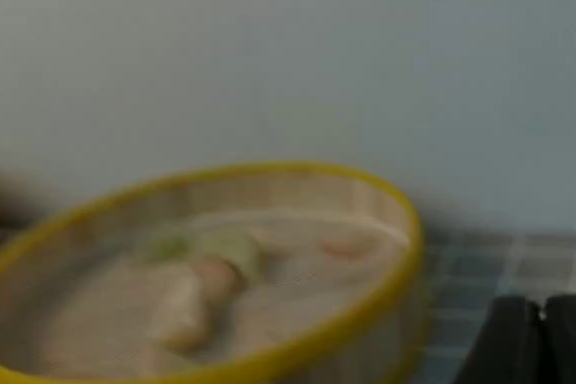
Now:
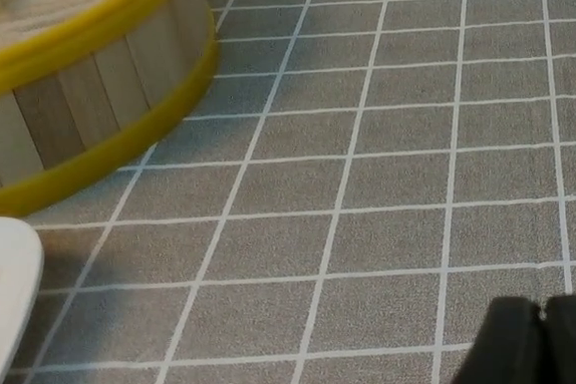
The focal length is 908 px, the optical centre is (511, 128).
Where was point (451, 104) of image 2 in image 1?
out of view
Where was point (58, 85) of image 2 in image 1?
[307, 374]
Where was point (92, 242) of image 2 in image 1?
out of view
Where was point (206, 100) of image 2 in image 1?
[414, 374]
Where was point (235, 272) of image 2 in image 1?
out of view
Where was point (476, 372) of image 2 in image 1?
on the gripper
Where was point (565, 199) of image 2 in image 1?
out of view
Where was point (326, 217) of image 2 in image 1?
out of view
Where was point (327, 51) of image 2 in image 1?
hidden
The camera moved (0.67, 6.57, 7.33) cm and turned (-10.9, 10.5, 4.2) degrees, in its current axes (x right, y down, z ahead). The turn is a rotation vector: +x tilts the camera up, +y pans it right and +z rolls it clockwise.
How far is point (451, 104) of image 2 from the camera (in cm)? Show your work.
Same point in image 1: out of view, so can't triangulate
Depth ~ 44.1 cm
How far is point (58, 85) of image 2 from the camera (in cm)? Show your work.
Same point in image 1: (307, 374)
Lens distortion: small
Corrected for the turn = (307, 374) rotated by (10.9, -10.5, -4.2) degrees = (146, 225)
Disparity in y = 225 - 85 = 140 px
Pixels from centre = 225 - 128 = 97 px
Depth = (focal length * move down - pixels from centre * move ahead) / disparity = (908 * 6.57 - 97 * 7.33) / 140 = (5965.56 - 711.01) / 140 = 5254.55 / 140 = 37.5 cm
